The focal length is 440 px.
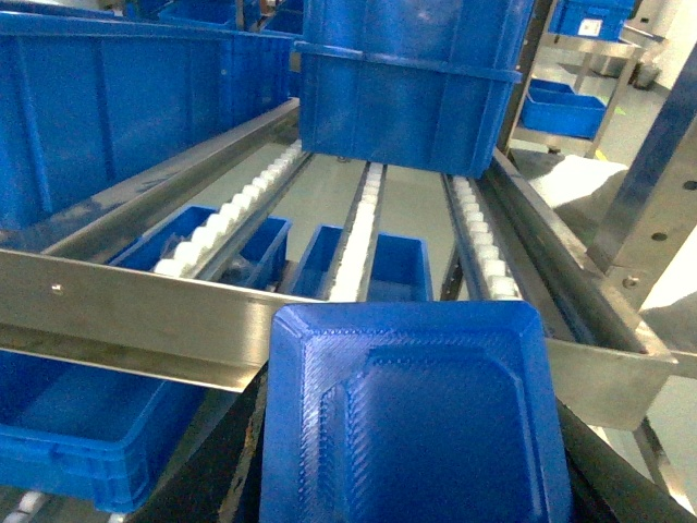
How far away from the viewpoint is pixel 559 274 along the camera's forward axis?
464 mm

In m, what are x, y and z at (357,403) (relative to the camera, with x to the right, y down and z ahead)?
(0.000, 0.019, 0.063)

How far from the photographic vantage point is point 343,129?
0.730m

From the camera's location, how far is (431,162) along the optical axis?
740 mm

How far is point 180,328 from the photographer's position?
13.06 inches

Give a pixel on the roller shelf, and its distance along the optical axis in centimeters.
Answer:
[141,315], 32.9 centimeters

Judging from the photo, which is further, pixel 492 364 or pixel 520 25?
pixel 520 25

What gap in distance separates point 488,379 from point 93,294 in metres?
0.340

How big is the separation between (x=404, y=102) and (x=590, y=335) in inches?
18.45

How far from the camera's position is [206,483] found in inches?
2.43

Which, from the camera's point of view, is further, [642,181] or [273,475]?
[642,181]

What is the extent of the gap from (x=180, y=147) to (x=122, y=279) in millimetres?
374

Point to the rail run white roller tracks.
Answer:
(361, 234)

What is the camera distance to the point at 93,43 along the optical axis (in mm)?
416

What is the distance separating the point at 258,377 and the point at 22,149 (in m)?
0.409

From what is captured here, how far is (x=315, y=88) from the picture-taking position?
2.314ft

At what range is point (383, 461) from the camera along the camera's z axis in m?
0.062

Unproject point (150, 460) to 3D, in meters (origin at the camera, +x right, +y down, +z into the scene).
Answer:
(-0.344, 0.313, 0.728)

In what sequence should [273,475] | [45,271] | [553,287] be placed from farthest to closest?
[553,287]
[45,271]
[273,475]

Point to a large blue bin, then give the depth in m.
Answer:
(408, 82), 0.679 m
